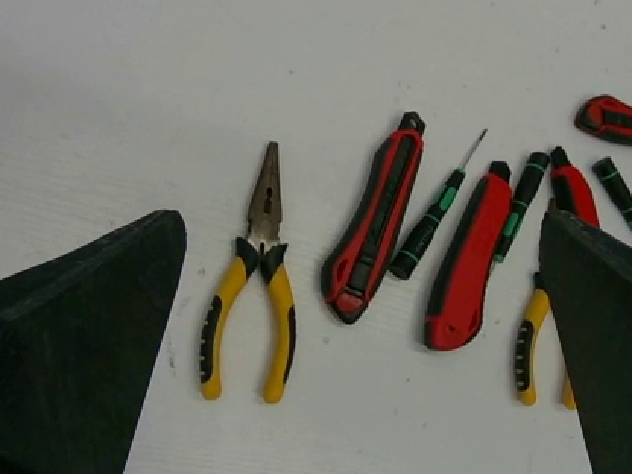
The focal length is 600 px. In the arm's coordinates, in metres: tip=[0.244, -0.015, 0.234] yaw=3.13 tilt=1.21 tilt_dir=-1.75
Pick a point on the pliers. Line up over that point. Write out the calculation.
Pliers: at (260, 251)
Where the gripper would land: (224, 288)
Gap right in the image ≈ 0.022 m
Gap up in the image ≈ 0.023 m
Image right, in the arm's axes = (cos(yaw), sin(yaw)) = (cos(3.13), sin(3.13)) = (-1.000, 0.012)
Image up, in the arm's axes = (-sin(yaw), cos(yaw)) = (-0.012, -1.000)
Move = gap right × image right + gap up × image up = 0.022 × (-1.000, 0.012) + 0.023 × (-0.012, -1.000) = (-0.022, -0.023) m
Goal = tip + move = (0.244, -0.015) + (-0.022, -0.023) = (0.222, -0.038) m
Distance to move = √((-0.022)² + (-0.023)²) = 0.032 m
Lined up before the move (within 0.02 m)? 0.032 ≥ 0.02, so no
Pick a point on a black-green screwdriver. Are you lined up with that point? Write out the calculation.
Black-green screwdriver: at (415, 246)
Where the gripper would land: (224, 288)
Gap right in the image ≈ 0.129 m
Gap up in the image ≈ 0.030 m
Image right, in the arm's axes = (cos(yaw), sin(yaw)) = (cos(3.13), sin(3.13)) = (-1.000, 0.012)
Image up, in the arm's axes = (-sin(yaw), cos(yaw)) = (-0.012, -1.000)
Move = gap right × image right + gap up × image up = 0.129 × (-1.000, 0.012) + 0.030 × (-0.012, -1.000) = (-0.129, -0.028) m
Goal = tip + move = (0.244, -0.015) + (-0.129, -0.028) = (0.115, -0.043) m
Distance to move = √((-0.129)² + (-0.028)²) = 0.132 m
Lined up (within 0.02 m)? 0.132 ≥ 0.02, so no
